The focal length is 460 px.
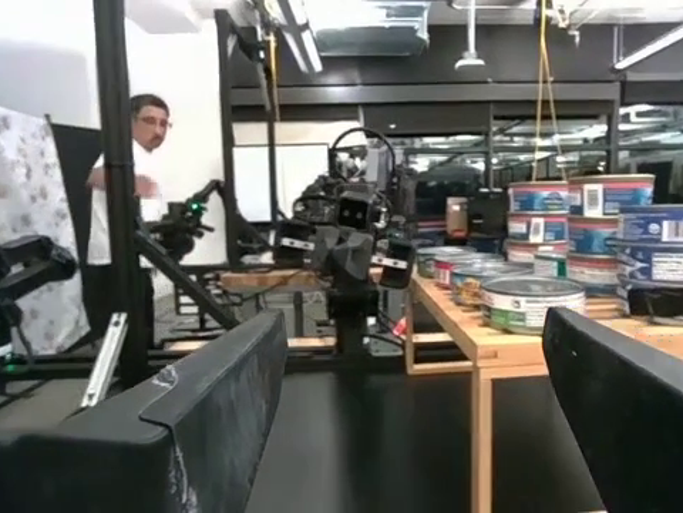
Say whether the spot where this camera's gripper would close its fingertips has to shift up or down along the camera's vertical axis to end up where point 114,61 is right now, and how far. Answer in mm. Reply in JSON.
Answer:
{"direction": "up", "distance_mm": 311}

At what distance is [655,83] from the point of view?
445.8 cm

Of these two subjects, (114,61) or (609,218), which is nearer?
(609,218)

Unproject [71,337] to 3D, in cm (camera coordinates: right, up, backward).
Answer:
(-198.5, -59.6, -359.8)

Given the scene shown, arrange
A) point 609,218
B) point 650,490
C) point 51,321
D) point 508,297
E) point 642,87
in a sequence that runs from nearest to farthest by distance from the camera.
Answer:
point 650,490, point 508,297, point 609,218, point 51,321, point 642,87

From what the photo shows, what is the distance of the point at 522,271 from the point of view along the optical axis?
0.439 meters

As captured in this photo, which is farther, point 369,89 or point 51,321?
point 369,89

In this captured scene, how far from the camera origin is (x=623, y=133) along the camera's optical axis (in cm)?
459.5

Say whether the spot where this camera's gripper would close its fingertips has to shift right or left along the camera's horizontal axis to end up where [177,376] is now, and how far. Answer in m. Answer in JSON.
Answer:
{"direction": "left", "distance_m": 0.045}

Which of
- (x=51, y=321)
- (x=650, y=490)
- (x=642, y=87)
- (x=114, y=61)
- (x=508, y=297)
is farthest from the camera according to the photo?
(x=642, y=87)

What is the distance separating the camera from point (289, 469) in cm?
48.9

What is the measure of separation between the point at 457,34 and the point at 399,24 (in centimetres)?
89.4

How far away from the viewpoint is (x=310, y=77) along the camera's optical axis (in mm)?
5051

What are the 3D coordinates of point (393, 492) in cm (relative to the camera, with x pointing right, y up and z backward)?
(5.1, -22.6, -44.0)

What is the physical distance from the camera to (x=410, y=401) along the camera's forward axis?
64.5cm

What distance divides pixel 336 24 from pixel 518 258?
168.90 inches

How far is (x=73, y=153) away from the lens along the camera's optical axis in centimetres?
381.5

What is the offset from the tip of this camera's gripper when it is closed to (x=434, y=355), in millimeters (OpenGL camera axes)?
(143, -155, -689)

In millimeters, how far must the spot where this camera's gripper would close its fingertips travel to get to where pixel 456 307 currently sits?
364

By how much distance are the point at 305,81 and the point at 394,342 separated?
477.9 centimetres

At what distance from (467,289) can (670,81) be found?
17.881 ft

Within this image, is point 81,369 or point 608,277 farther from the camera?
point 81,369

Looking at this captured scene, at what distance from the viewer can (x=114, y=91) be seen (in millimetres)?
730

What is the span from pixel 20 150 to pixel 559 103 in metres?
4.793

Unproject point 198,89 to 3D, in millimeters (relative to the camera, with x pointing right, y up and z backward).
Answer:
(-962, 1136, -3222)

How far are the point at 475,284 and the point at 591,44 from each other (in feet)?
17.387

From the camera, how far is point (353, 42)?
465.8 cm
